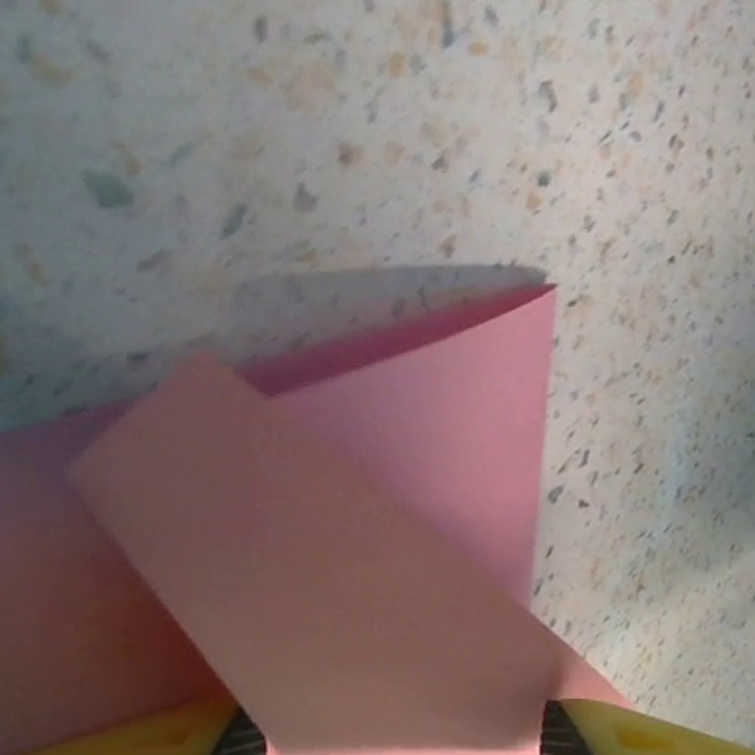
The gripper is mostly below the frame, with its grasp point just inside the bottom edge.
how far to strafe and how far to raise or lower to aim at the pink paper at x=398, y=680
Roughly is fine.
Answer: left 0mm; up 11mm
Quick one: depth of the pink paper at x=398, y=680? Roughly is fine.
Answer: 86mm
